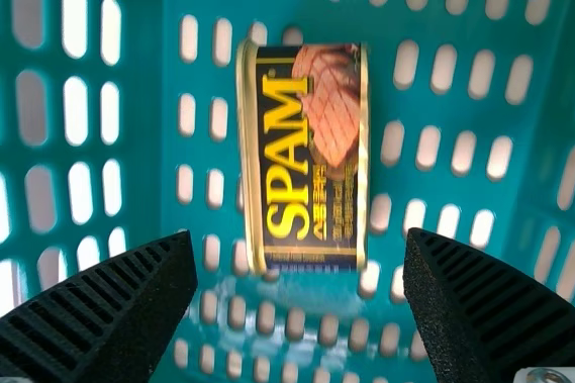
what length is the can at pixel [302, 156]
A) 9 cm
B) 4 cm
A)
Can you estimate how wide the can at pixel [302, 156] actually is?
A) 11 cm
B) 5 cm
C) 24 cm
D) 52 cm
B)
